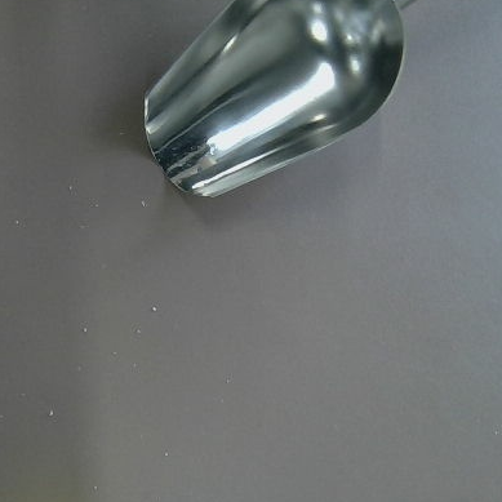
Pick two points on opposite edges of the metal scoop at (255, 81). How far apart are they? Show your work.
Real size ≈ 15.0 cm
Edge pixels: (146, 135), (400, 12)
Size in pixels = sqrt((400 - 146)^2 + (135 - 12)^2) = 282 px
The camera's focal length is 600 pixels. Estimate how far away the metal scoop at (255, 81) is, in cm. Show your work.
Distance from the camera = focal length * real size / size in pixels = 600 * 15.0 / 282 = 31.9 cm
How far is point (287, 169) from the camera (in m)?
0.359
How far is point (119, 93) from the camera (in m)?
0.356
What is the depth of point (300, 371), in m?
0.361
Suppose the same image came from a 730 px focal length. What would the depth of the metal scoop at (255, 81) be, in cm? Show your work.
Distance from the camera = focal length * real size / size in pixels = 730 * 15.0 / 282 = 38.8 cm
